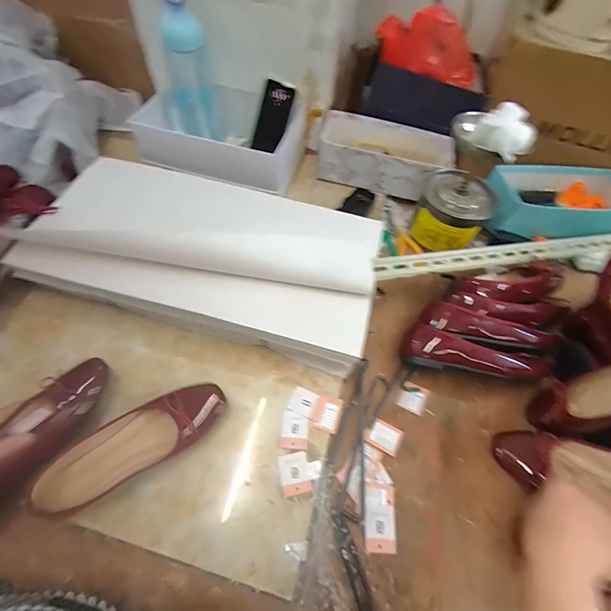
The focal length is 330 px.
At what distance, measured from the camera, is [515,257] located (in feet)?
1.922

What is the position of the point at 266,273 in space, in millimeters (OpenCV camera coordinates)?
(-57, -47, 484)

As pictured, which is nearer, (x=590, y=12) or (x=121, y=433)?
(x=121, y=433)

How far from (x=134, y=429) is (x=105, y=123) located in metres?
0.705

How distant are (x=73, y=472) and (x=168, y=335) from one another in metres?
0.212

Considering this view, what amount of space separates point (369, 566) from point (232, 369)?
31.3 centimetres

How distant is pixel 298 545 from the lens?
0.401 m

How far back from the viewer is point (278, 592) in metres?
0.377

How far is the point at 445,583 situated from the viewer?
0.408 meters

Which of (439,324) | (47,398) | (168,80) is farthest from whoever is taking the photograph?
(168,80)

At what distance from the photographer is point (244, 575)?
0.385 meters

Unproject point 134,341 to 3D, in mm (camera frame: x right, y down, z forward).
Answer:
(-272, 57, 522)

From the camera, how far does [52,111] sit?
62.9 cm

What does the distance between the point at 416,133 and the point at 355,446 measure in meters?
0.649

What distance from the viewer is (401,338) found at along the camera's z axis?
0.567 metres

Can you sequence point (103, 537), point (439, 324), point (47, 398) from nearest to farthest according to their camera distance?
1. point (103, 537)
2. point (47, 398)
3. point (439, 324)

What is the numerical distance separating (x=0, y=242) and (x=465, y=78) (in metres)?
0.889

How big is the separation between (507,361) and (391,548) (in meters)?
0.320

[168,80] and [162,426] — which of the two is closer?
[162,426]

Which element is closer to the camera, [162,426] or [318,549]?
[318,549]

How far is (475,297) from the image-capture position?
1.833 ft

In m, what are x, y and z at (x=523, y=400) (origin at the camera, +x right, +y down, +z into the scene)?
(0.364, 0.158, 0.547)

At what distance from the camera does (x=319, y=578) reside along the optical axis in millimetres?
389
